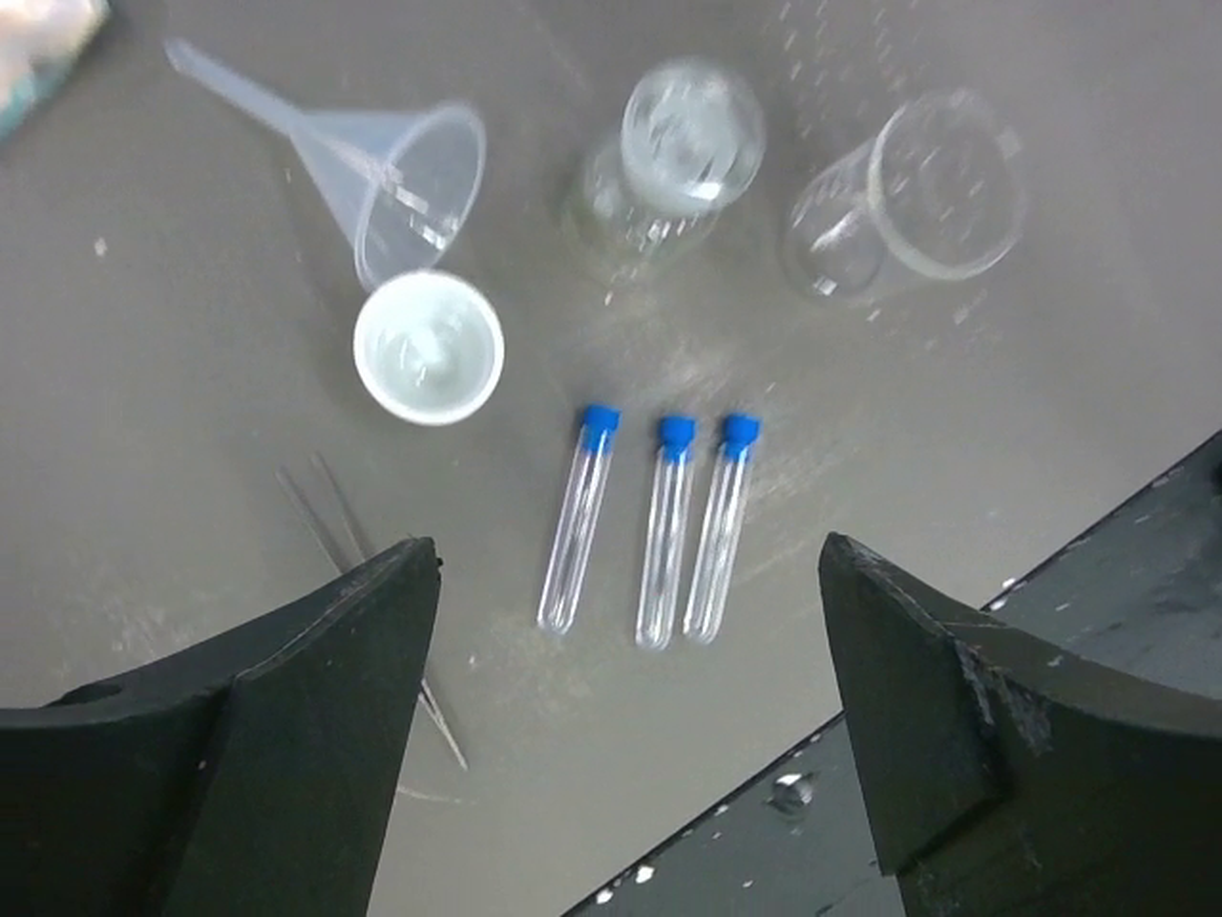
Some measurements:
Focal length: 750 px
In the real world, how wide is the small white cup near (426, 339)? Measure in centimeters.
4.4 centimeters.
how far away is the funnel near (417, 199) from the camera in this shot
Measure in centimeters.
25.2 centimeters.
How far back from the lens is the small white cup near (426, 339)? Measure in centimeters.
23.4 centimeters.
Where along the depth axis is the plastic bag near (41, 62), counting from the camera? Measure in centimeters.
21.9 centimeters.
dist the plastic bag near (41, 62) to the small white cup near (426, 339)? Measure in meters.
0.137 meters.
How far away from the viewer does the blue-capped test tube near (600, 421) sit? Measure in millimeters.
273 millimeters.
